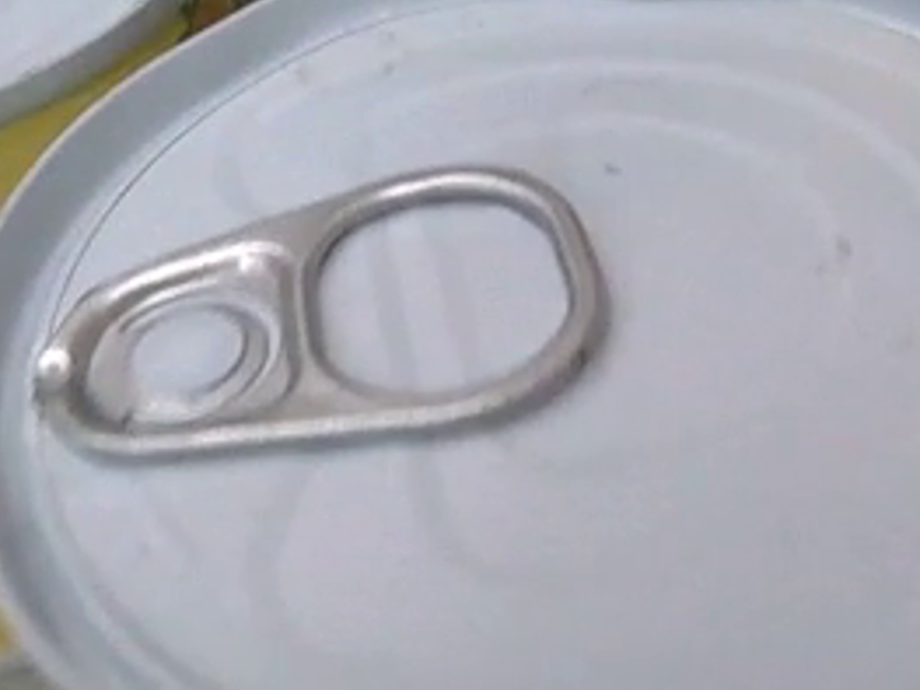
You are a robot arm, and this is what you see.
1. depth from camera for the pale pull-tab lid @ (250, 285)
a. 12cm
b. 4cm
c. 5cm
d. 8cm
d
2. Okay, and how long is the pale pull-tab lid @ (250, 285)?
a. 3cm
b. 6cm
a
